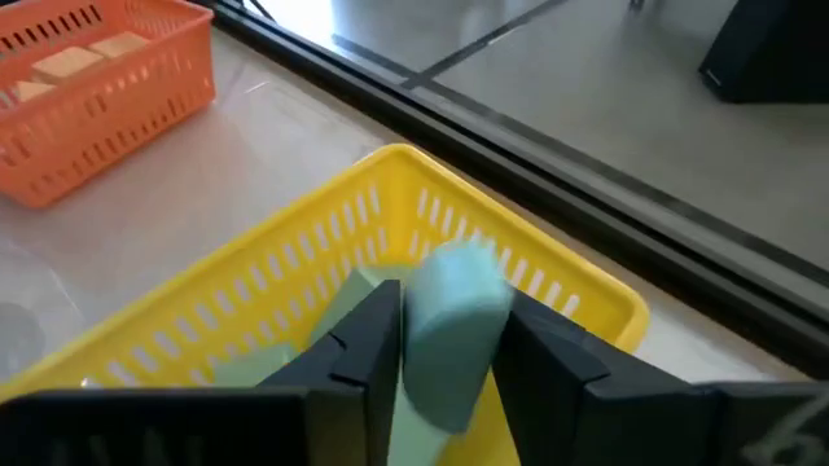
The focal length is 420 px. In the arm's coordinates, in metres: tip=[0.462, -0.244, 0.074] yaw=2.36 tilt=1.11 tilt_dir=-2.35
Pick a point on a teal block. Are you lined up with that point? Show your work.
Teal block: at (450, 330)
Spot straight below the gripper: (452, 300)
Gap right in the picture ≈ -0.003 m
Gap up in the picture ≈ -0.018 m
Picture right, in the arm's axes = (cos(yaw), sin(yaw)) = (cos(2.36), sin(2.36)) = (-0.710, 0.704)
Picture up, in the arm's axes = (-sin(yaw), cos(yaw)) = (-0.704, -0.710)
Move = gap right × picture right + gap up × picture up = -0.003 × (-0.710, 0.704) + (-0.018) × (-0.704, -0.710) = (0.015, 0.011) m
Goal = tip + move = (0.462, -0.244) + (0.015, 0.011) = (0.477, -0.233) m
Distance to move = √(0.015² + 0.011²) = 0.019 m
Lined up (within 0.02 m)? 0.019 < 0.02, so yes
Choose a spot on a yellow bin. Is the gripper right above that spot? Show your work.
Yellow bin: at (570, 291)
Spot straight below the gripper: (452, 300)
Gap right in the picture ≈ 0.043 m
Gap up in the picture ≈ 0.020 m
Picture right, in the arm's axes = (cos(yaw), sin(yaw)) = (cos(2.36), sin(2.36)) = (-0.710, 0.704)
Picture up, in the arm's axes = (-sin(yaw), cos(yaw)) = (-0.704, -0.710)
Move = gap right × picture right + gap up × picture up = 0.043 × (-0.710, 0.704) + 0.020 × (-0.704, -0.710) = (-0.045, 0.016) m
Goal = tip + move = (0.462, -0.244) + (-0.045, 0.016) = (0.417, -0.228) m
Distance to move = √((-0.045)² + 0.016²) = 0.048 m
Lined up (within 0.02 m)? 0.048 ≥ 0.02, so no
